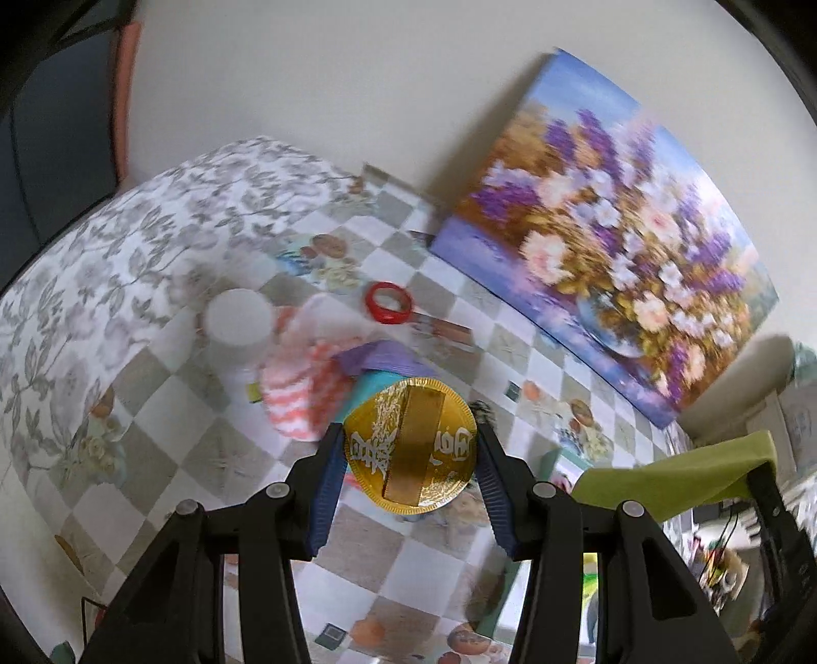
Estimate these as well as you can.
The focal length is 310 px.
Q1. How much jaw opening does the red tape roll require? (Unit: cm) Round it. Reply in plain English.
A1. The true width of the red tape roll is 6 cm.

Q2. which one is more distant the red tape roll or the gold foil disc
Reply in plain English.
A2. Comparing the gold foil disc and the red tape roll, the more distant object is the red tape roll.

